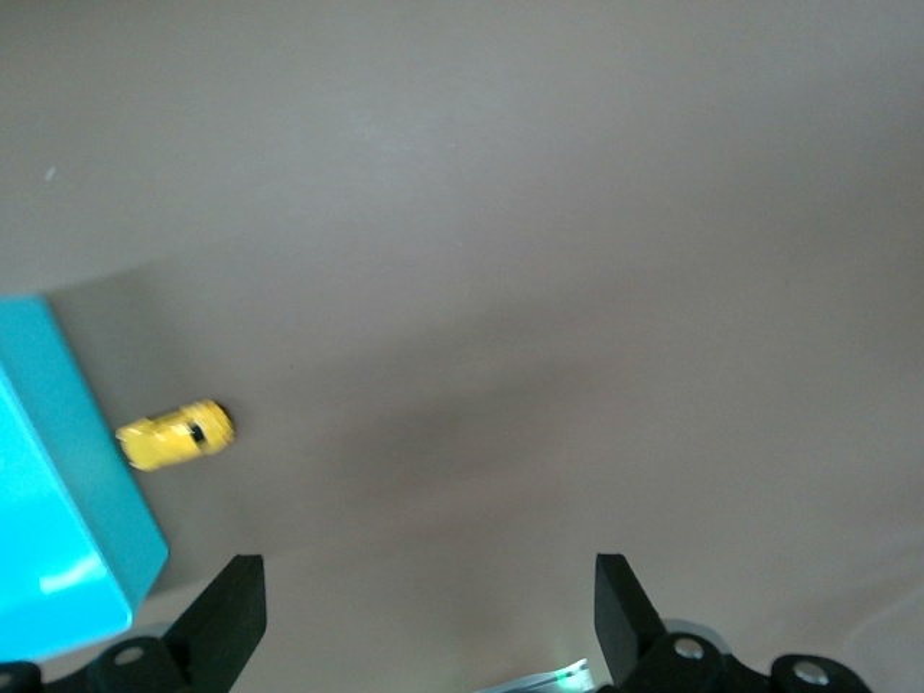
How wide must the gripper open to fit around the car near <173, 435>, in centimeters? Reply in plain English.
In reality, the car near <173, 435> is 4.8 centimeters wide.
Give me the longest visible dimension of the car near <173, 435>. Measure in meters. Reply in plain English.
Lengthwise, the car near <173, 435> comes in at around 0.102 meters.
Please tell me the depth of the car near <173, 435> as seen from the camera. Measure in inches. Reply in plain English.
In this image, the depth of the car near <173, 435> is roughly 21.1 inches.
